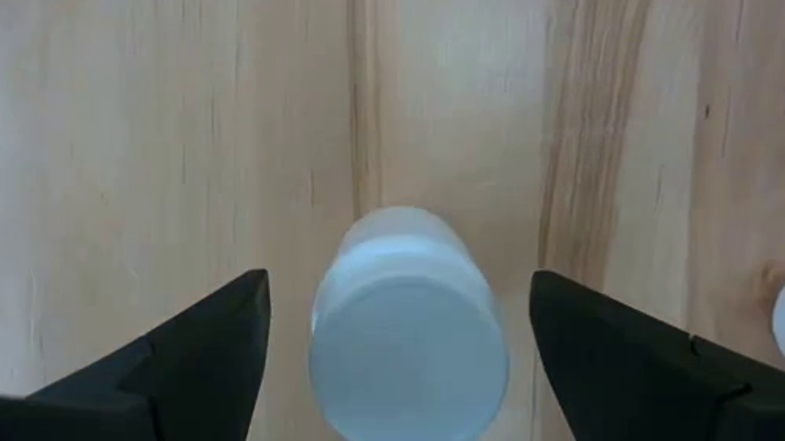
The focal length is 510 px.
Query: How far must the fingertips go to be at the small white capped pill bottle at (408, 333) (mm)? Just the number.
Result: 20
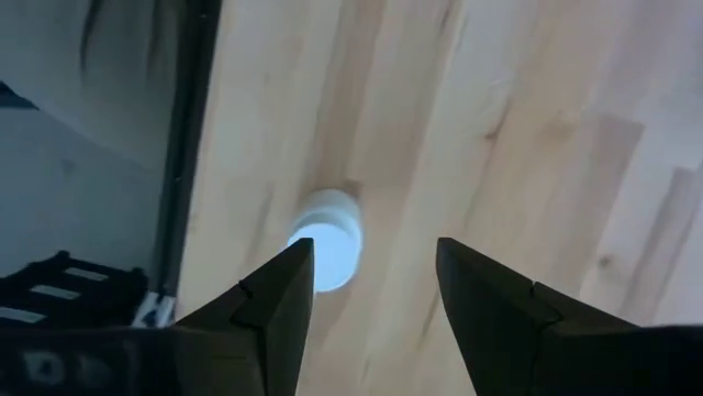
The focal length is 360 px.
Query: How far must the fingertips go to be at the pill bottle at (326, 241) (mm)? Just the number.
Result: 63
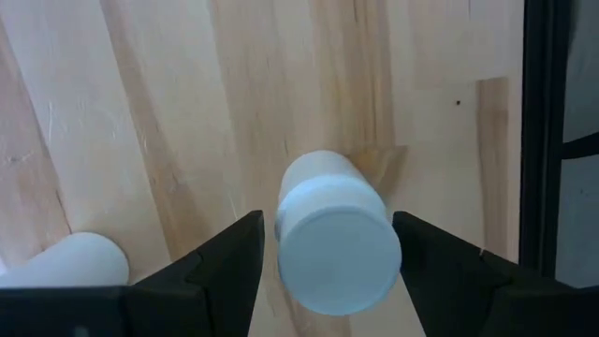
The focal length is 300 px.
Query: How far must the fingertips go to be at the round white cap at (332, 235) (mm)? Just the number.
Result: 17
